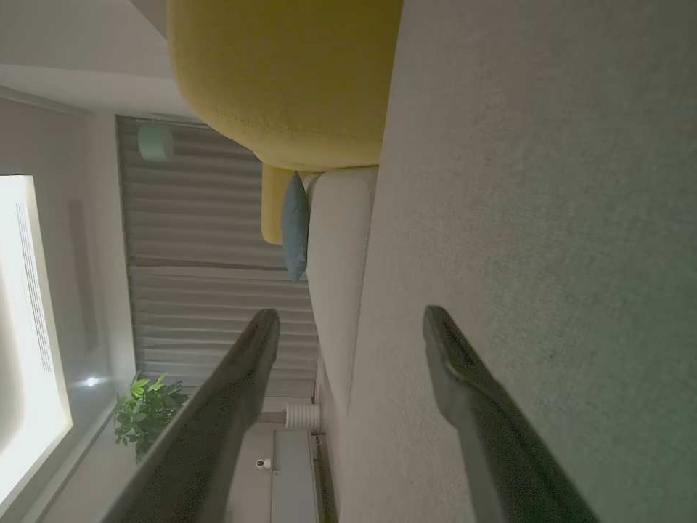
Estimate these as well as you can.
The surface at [451, 258] and the surface at [107, 250]: which one is nearer to the camera?
Answer:
the surface at [451, 258]
Of the surface at [102, 176] and the surface at [415, 280], is the latter farther from the camera? (yes/no)
Answer:
no
As seen in the photo, which lies farther from the camera: the surface at [204, 93] or the surface at [155, 396]?
Answer:
the surface at [155, 396]
